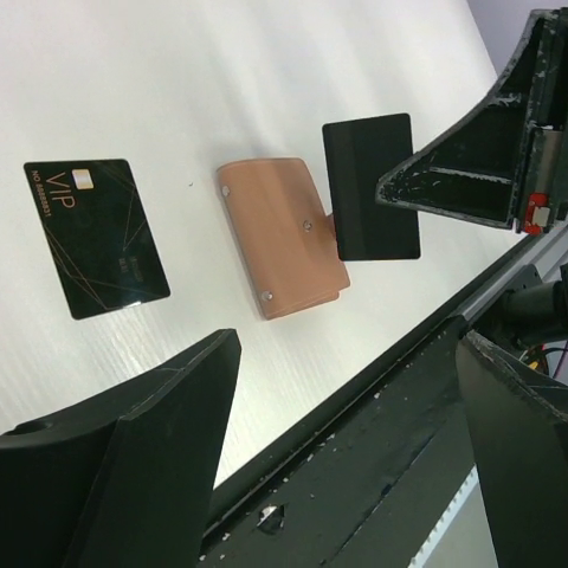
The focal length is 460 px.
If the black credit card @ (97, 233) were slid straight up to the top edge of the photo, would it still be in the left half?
Yes
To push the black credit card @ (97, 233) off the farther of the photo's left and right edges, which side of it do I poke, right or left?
Left
